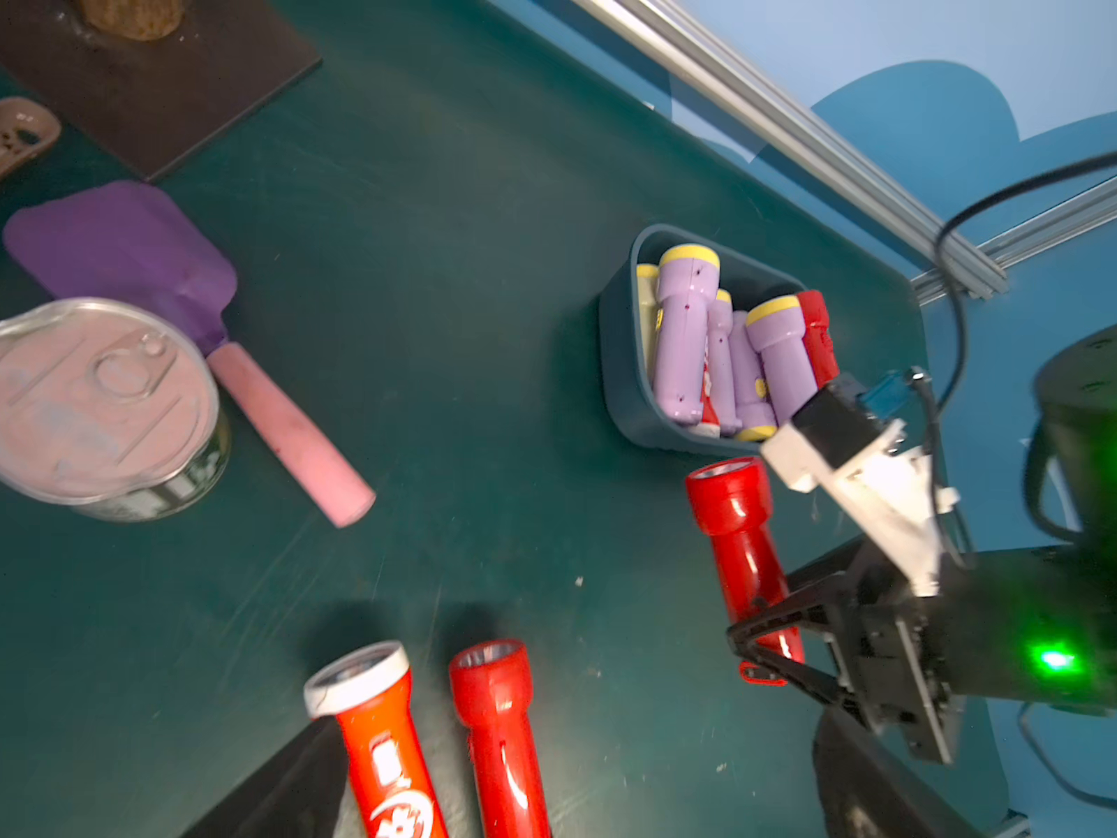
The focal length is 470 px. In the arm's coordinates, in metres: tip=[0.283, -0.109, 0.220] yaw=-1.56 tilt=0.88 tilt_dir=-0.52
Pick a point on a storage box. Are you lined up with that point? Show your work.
Storage box: pixel (616, 364)
Going straight down, the gripper lands at: (388, 627)
Error right in the picture: about 0.141 m
Error up in the picture: about 0.171 m
Picture right, in the arm's axes = (cos(yaw), sin(yaw)) = (cos(-1.56), sin(-1.56)) = (0.011, -1.000)
Picture up, in the arm's axes = (-sin(yaw), cos(yaw)) = (1.000, 0.011)
Move = error right * picture right + error up * picture up = 0.141 * (0.011, -1.000) + 0.171 * (1.000, 0.011) = (0.173, -0.139) m
Target = tip + move = (0.283, -0.109) + (0.173, -0.139) = (0.456, -0.248) m
Distance to move = sqrt(0.173^2 + (-0.139)^2) = 0.222 m
Lined up (within 0.02 m)? 0.222 >= 0.02, so no
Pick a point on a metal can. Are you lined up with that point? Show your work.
Metal can: pixel (79, 406)
Going straight down, the gripper lands at: (388, 627)
Error right in the picture: about -0.130 m
Error up in the picture: about 0.085 m
Picture right, in the arm's axes = (cos(yaw), sin(yaw)) = (cos(-1.56), sin(-1.56)) = (0.011, -1.000)
Picture up, in the arm's axes = (-sin(yaw), cos(yaw)) = (1.000, 0.011)
Move = error right * picture right + error up * picture up = -0.130 * (0.011, -1.000) + 0.085 * (1.000, 0.011) = (0.084, 0.131) m
Target = tip + move = (0.283, -0.109) + (0.084, 0.131) = (0.367, 0.022) m
Distance to move = sqrt(0.084^2 + 0.131^2) = 0.156 m
Lined up (within 0.02 m)? 0.156 >= 0.02, so no
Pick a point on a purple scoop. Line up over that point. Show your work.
Purple scoop: pixel (128, 246)
Going straight down, the gripper lands at: (388, 627)
Error right in the picture: about -0.140 m
Error up in the picture: about 0.173 m
Picture right, in the arm's axes = (cos(yaw), sin(yaw)) = (cos(-1.56), sin(-1.56)) = (0.011, -1.000)
Picture up, in the arm's axes = (-sin(yaw), cos(yaw)) = (1.000, 0.011)
Move = error right * picture right + error up * picture up = -0.140 * (0.011, -1.000) + 0.173 * (1.000, 0.011) = (0.171, 0.142) m
Target = tip + move = (0.283, -0.109) + (0.171, 0.142) = (0.454, 0.033) m
Distance to move = sqrt(0.171^2 + 0.142^2) = 0.222 m
Lined up before the move (within 0.02 m)? 0.222 >= 0.02, so no
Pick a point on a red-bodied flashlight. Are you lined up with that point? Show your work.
Red-bodied flashlight: pixel (815, 333)
Going straight down, the gripper lands at: (388, 627)
Error right in the picture: about 0.322 m
Error up in the picture: about 0.222 m
Picture right, in the arm's axes = (cos(yaw), sin(yaw)) = (cos(-1.56), sin(-1.56)) = (0.011, -1.000)
Picture up, in the arm's axes = (-sin(yaw), cos(yaw)) = (1.000, 0.011)
Move = error right * picture right + error up * picture up = 0.322 * (0.011, -1.000) + 0.222 * (1.000, 0.011) = (0.226, -0.320) m
Target = tip + move = (0.283, -0.109) + (0.226, -0.320) = (0.509, -0.429) m
Distance to move = sqrt(0.226^2 + (-0.320)^2) = 0.392 m
Lined up (within 0.02 m)? 0.392 >= 0.02, so no
